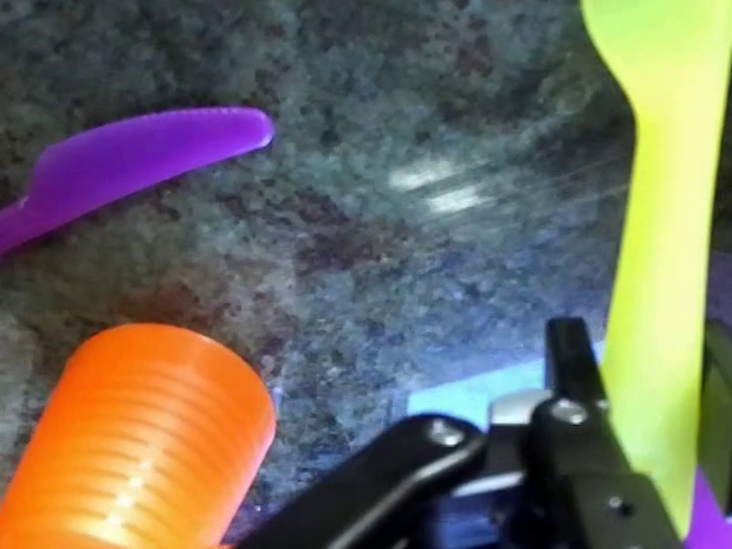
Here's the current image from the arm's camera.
| point (360, 169) camera depth | 26.4 centimeters |
| 3D distance between the yellow knife seen at (673, 165) and point (57, 350) | 23.9 centimeters |
| more distant: the yellow knife seen at (673, 165) or point (57, 350) | point (57, 350) |
